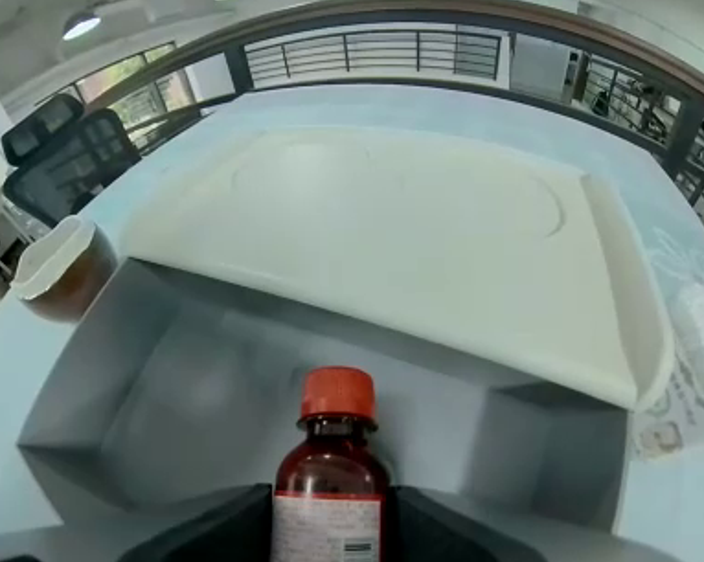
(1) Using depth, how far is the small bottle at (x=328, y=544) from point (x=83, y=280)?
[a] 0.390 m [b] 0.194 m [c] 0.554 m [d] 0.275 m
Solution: d
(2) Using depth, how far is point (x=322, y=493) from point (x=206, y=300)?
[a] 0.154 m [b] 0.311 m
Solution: a
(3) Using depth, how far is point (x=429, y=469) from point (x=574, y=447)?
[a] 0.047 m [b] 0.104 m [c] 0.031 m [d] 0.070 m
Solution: d
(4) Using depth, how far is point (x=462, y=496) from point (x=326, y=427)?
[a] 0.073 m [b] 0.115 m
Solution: a
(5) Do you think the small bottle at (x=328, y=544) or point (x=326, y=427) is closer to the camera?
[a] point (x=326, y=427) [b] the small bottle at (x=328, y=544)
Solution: b
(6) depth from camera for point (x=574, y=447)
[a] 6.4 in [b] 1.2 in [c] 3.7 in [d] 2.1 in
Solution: c
